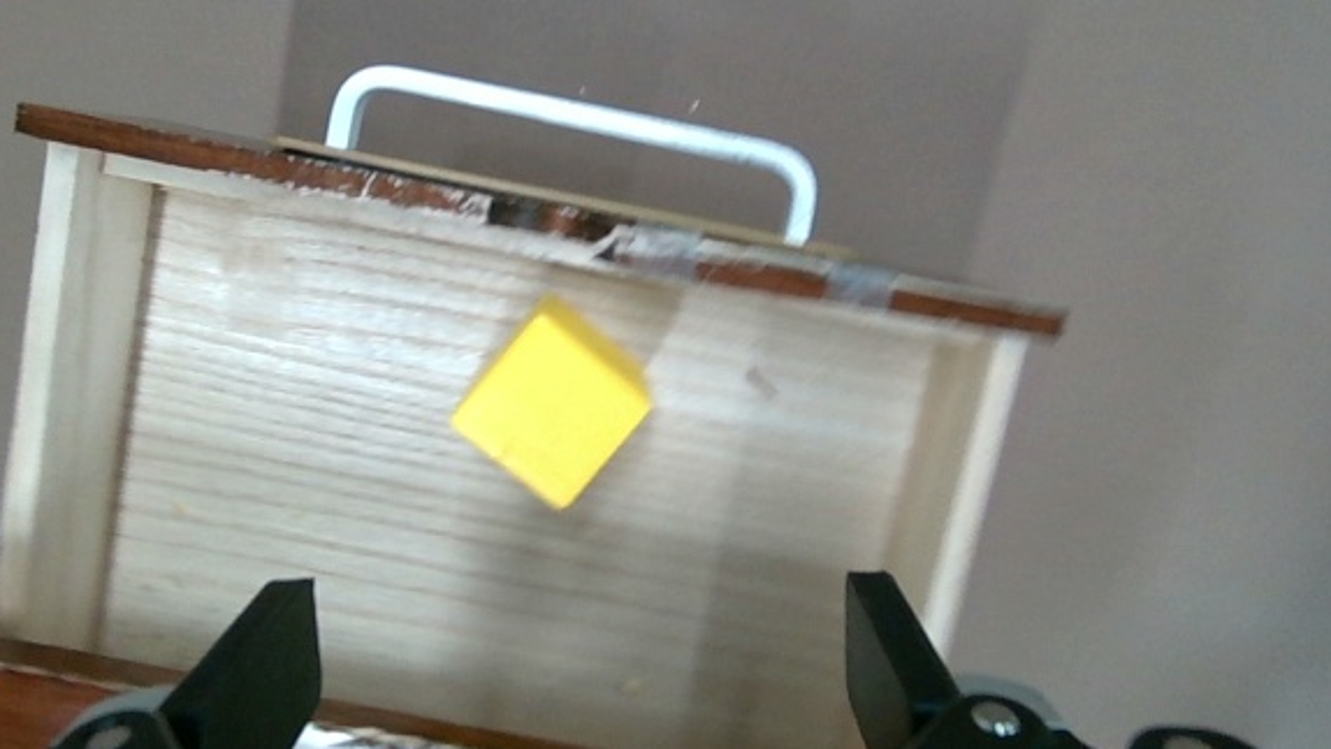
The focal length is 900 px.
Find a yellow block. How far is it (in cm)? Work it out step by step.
Position in the image: (559, 400)
Edges: (499, 357), (613, 448)
Size in pixels = √((613 − 499)² + (448 − 357)²) = 146 px
Physical size ≈ 4.9 cm
Depth = focal length × physical size ÷ size in pixels = 900 × 4.9 ÷ 146 = 30.2 cm
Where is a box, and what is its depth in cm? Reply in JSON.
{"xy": [260, 321], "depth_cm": 33.8}
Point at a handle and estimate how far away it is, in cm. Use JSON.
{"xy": [771, 156], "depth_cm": 30.1}
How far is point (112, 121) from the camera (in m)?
0.261
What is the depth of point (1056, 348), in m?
0.468
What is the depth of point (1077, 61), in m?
0.440
